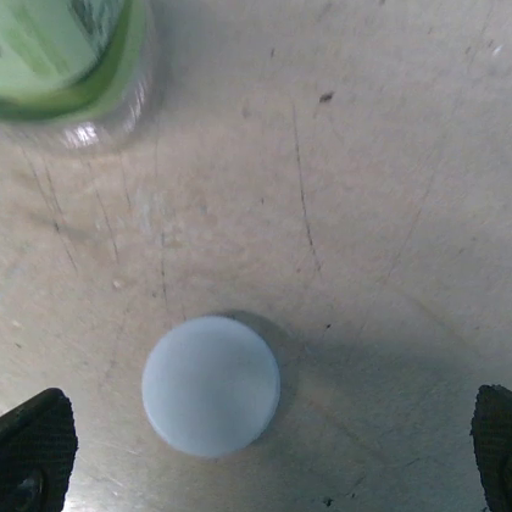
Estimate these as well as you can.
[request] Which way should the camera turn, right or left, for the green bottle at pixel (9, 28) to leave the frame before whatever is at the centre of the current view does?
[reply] right
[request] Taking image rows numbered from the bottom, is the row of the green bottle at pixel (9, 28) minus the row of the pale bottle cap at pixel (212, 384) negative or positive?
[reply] positive
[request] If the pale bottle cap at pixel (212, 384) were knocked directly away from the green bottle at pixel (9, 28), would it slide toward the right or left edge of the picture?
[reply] right
